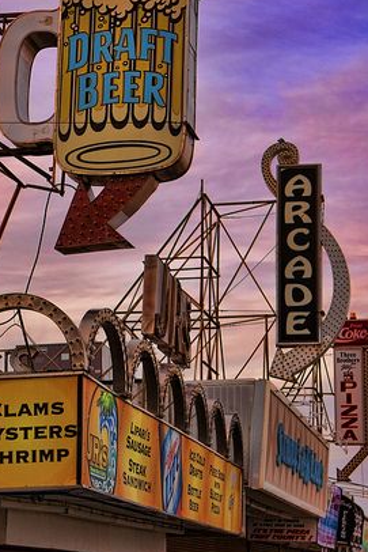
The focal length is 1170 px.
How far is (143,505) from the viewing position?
16009 mm

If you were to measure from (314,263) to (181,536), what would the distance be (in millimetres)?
7845

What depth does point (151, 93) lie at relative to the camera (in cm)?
1972

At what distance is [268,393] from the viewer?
25327 mm

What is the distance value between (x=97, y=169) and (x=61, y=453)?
7.62 m

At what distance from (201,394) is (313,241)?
912 centimetres

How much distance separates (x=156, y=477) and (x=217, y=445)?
655 cm

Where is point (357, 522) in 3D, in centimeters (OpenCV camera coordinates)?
(740, 1049, 4937)

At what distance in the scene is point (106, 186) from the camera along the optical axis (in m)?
19.8

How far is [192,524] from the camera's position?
2131 cm

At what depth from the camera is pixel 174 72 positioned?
19764mm

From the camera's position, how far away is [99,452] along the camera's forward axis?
540 inches

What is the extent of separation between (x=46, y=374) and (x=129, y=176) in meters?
7.01

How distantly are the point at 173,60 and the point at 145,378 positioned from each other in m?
5.69

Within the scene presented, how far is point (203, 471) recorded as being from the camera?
66.2 feet

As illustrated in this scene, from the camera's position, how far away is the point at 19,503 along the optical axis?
1492 cm

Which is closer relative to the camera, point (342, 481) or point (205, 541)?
point (205, 541)

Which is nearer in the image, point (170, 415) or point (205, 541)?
point (170, 415)

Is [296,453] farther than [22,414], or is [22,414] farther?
[296,453]

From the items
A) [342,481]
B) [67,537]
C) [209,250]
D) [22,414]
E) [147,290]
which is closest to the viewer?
[22,414]

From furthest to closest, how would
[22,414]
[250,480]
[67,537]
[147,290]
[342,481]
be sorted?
[342,481] → [250,480] → [147,290] → [67,537] → [22,414]

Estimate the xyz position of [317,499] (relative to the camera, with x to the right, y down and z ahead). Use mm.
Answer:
(3792, 6363, 33047)

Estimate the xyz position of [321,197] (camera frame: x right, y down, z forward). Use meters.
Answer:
(3.50, -1.99, 29.80)
